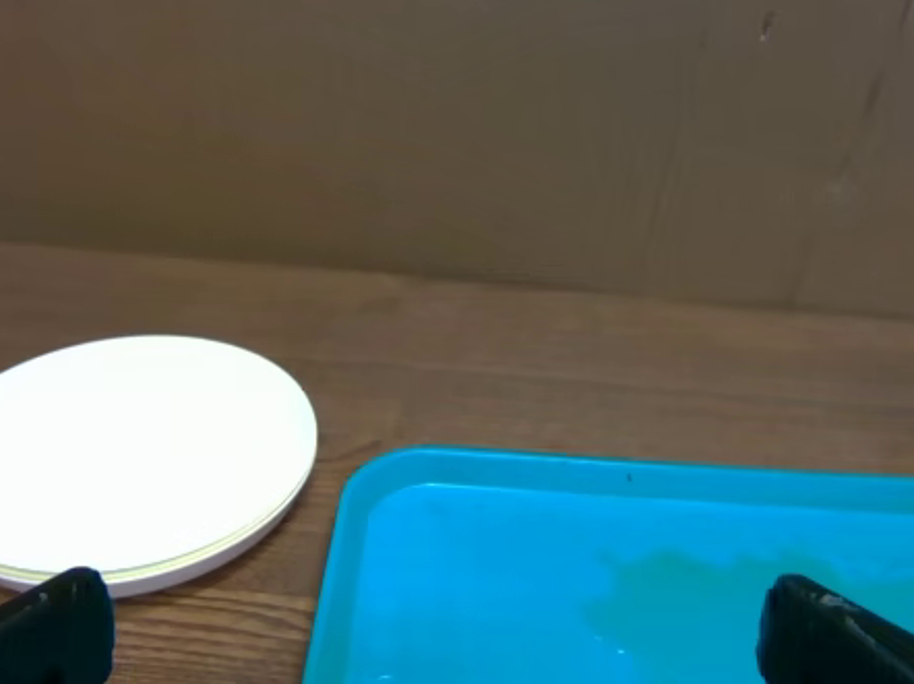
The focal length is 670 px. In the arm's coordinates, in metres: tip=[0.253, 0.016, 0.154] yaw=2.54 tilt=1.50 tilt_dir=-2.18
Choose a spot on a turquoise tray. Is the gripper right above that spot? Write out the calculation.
Turquoise tray: pixel (542, 596)
Going straight down, the gripper lands: below the picture
Error right in the picture ≈ 0.062 m
Error up in the picture ≈ 0.146 m
Picture right, in the arm's axes = (cos(yaw), sin(yaw)) = (cos(2.54), sin(2.54)) = (-0.824, 0.566)
Picture up, in the arm's axes = (-sin(yaw), cos(yaw)) = (-0.566, -0.824)
Move = error right × picture right + error up × picture up = 0.062 × (-0.824, 0.566) + 0.146 × (-0.566, -0.824) = (-0.134, -0.085) m
Goal = tip + move = (0.253, 0.016) + (-0.134, -0.085) = (0.119, -0.069) m
Length of the move = √((-0.134)² + (-0.085)²) = 0.159 m
Lined up (within 0.02 m)? 0.159 ≥ 0.02, so no
